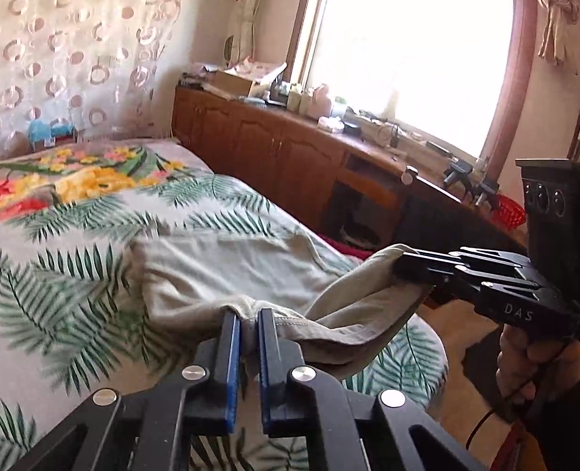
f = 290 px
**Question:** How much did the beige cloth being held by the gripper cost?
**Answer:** I can't tell what the cloth cost from a photo.

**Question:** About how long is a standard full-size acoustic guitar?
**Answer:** About one metre

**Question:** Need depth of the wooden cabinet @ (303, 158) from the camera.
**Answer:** ~1452 mm.

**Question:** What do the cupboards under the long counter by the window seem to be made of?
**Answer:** Brown wood

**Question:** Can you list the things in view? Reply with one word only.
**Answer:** Bed

